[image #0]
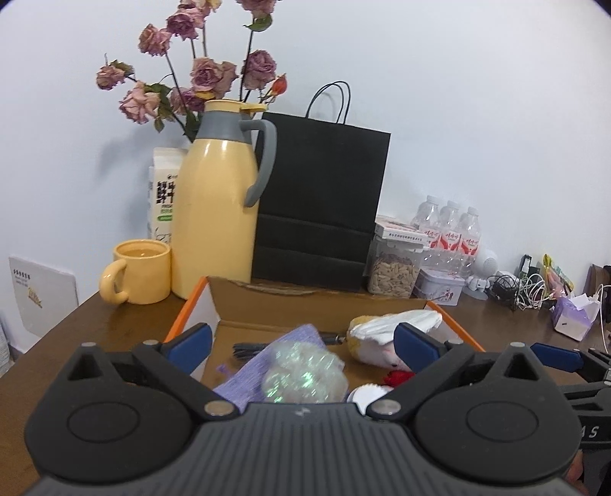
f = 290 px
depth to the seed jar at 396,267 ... 55.8 centimetres.
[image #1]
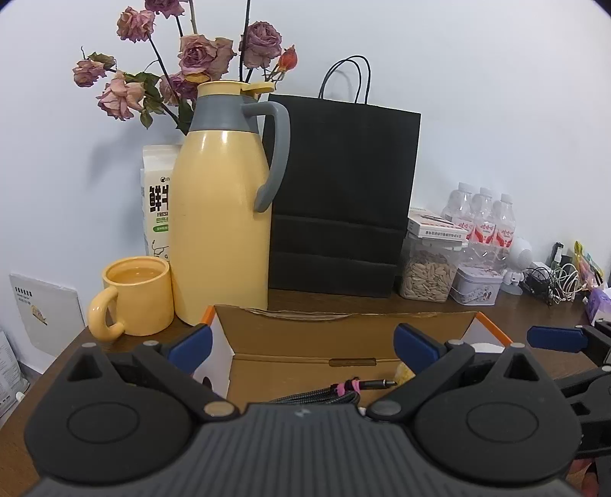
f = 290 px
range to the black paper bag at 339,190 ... 45.2 centimetres.
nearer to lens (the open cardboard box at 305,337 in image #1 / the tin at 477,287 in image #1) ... The open cardboard box.
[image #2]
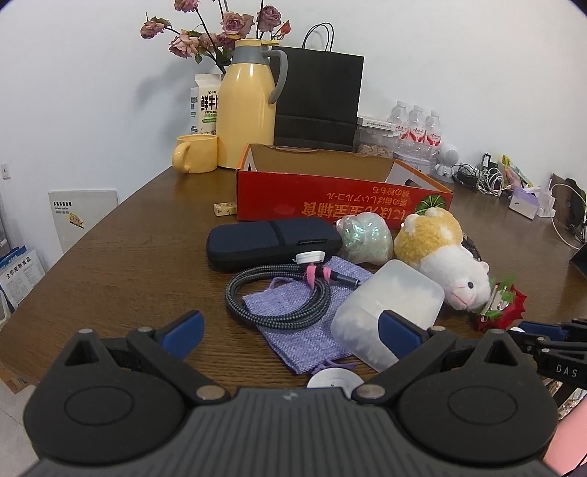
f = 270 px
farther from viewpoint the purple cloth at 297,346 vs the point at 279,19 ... The point at 279,19.
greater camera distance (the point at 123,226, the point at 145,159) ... The point at 145,159.
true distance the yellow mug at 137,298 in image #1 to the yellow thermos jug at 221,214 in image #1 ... 14.7 centimetres.
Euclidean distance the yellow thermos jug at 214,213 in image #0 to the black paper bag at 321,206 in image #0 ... 22.3 centimetres.
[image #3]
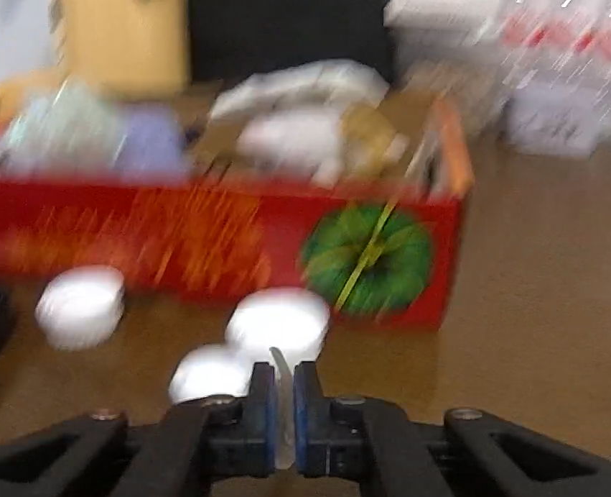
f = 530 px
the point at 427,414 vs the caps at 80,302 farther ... The caps at 80,302.
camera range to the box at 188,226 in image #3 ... 24.1 centimetres.
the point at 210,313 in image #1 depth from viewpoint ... 26.6 centimetres.
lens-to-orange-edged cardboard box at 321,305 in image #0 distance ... 38.3 centimetres.
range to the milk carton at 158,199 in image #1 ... 38.5 centimetres.
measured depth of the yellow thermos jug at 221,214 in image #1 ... 31.3 centimetres.
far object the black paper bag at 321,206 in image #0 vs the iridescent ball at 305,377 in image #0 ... The black paper bag.
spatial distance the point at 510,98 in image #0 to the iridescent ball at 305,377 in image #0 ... 88.5 centimetres.
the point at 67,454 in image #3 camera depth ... 7.1 centimetres.
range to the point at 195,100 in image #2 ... 60.2 centimetres.
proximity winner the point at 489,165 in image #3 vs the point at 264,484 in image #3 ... The point at 264,484 in image #3.
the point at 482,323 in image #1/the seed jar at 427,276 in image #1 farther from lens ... The seed jar at 427,276 in image #1.
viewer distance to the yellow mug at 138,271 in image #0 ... 36.4 centimetres.
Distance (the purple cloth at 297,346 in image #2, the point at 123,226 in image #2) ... 29.8 centimetres.
